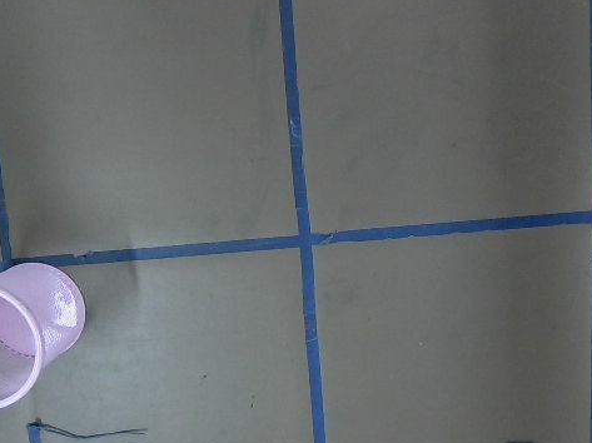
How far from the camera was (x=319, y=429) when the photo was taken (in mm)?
495

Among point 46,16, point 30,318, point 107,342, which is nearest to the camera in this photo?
point 30,318

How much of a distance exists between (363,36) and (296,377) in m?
0.282

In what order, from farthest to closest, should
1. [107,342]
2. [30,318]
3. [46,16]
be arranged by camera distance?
[107,342] > [46,16] > [30,318]

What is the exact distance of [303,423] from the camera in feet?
1.622

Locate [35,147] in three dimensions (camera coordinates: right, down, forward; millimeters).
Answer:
(-209, -60, 465)

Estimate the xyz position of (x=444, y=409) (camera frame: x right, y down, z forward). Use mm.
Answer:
(127, 161, 495)

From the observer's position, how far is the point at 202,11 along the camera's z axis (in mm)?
456

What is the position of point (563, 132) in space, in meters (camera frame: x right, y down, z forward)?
(0.212, -0.071, 0.471)

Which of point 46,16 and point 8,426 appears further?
point 8,426

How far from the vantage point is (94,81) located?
1.511 feet

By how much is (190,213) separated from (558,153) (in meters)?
0.299

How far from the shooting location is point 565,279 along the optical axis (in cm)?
48.4

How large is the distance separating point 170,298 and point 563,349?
332 millimetres

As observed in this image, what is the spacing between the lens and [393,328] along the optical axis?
0.486 metres

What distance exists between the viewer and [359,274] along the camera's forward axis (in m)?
0.481

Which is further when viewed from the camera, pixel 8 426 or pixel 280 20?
pixel 8 426

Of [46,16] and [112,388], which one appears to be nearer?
[46,16]

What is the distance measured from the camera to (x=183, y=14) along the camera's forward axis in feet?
1.497

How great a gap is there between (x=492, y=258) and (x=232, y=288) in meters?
0.216

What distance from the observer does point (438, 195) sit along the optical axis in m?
0.475

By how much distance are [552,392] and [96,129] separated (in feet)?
1.434

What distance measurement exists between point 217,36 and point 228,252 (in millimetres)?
170
